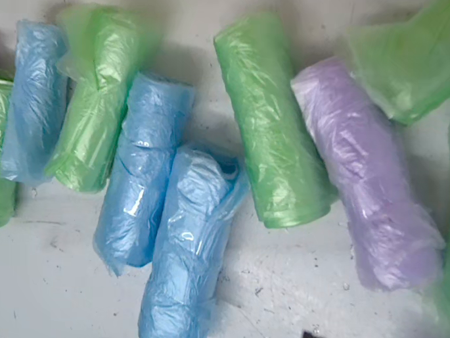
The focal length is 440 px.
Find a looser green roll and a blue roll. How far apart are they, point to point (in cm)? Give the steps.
Looser green roll: at (295, 193), depth ≈ 21.9 cm
Blue roll: at (207, 191), depth ≈ 24.0 cm
Difference in the image plane ≈ 4.3 cm
Depth difference = 24.0 − 21.9 = 2.1 cm
Total distance = √(difference in the image plane² + depth difference²) = √(4.3² + 2.1²) = 4.8 cm
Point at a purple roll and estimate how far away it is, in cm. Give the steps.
Location: (396, 237)
Edge pixels: (335, 186), (405, 161)
Span in pixels = √((405 − 335)² + (186 − 161)²) = 74 px
Actual span ≈ 3.3 cm
Depth = focal length × actual span / span in pixels = 440 × 3.3 / 74 = 19.6 cm
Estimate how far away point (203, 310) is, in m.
0.249
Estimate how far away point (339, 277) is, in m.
0.241
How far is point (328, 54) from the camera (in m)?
0.243
